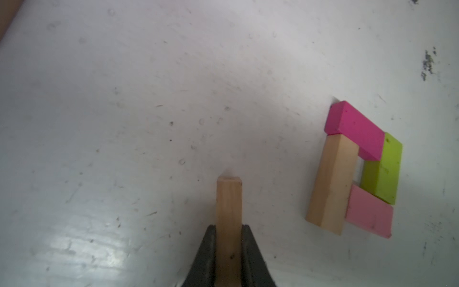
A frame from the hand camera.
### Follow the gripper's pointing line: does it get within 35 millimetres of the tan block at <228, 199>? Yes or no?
yes

